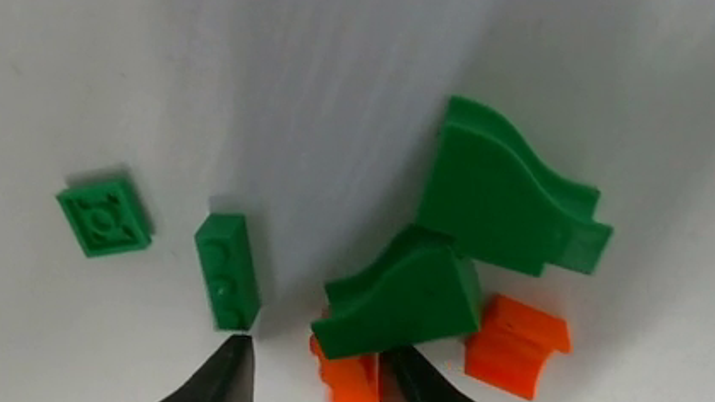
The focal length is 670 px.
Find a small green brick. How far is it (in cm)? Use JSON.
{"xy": [222, 241], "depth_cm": 13.3}
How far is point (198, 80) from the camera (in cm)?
12.5
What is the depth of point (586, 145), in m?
0.116
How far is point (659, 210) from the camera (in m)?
0.120
